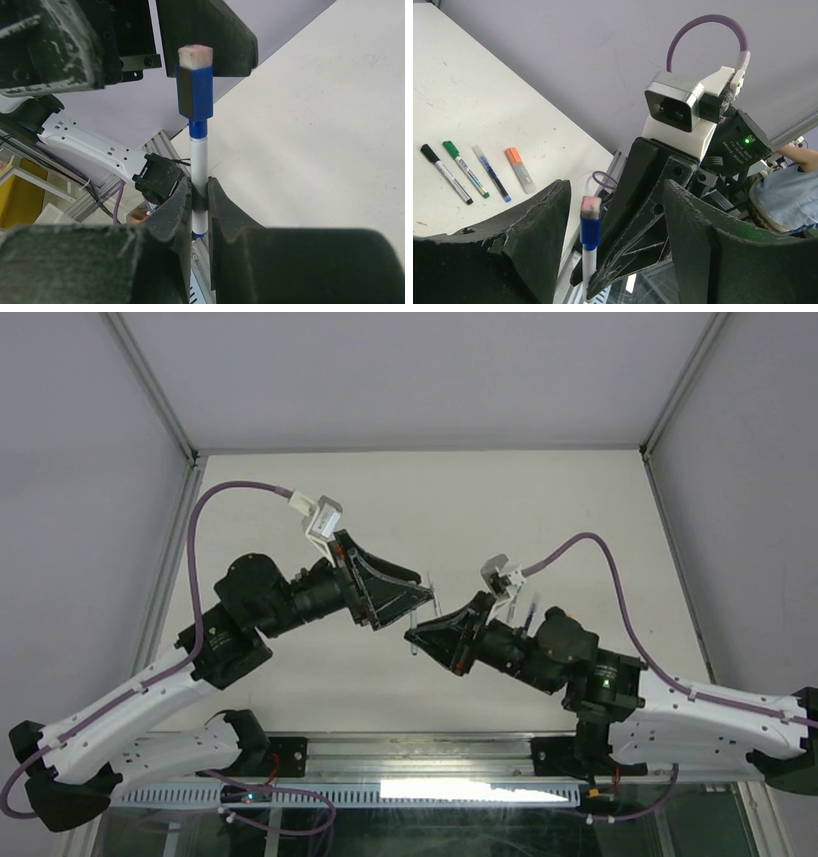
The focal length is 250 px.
- the blue-capped pen at (201,157)-the blue cap at (195,95) closer to camera: the blue cap
- pixel (65,161) behind pixel (187,209) (depth): 62.5 centimeters
- pixel (317,124) distance to camera: 49.9 centimeters
